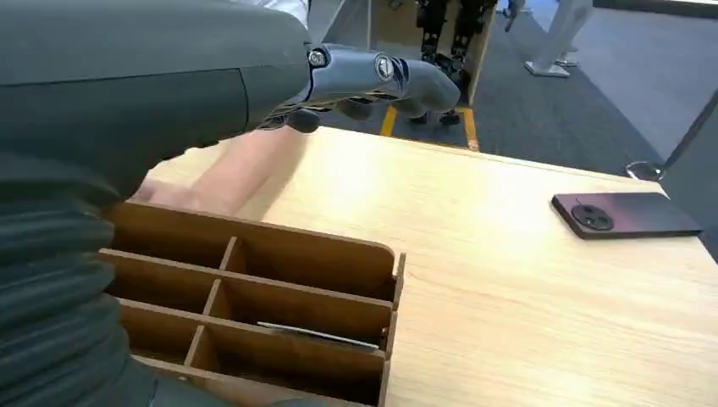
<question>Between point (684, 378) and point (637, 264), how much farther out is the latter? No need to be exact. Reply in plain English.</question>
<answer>About 10 centimetres.</answer>
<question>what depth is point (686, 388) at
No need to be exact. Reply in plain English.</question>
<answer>29 centimetres, roughly.</answer>
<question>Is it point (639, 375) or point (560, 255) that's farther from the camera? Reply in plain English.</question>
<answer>Point (560, 255) is further away.</answer>
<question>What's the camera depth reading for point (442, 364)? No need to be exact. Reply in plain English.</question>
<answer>Its depth is about 30 centimetres.</answer>
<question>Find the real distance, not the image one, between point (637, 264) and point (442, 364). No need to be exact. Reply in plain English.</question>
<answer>Close to 26 centimetres.</answer>
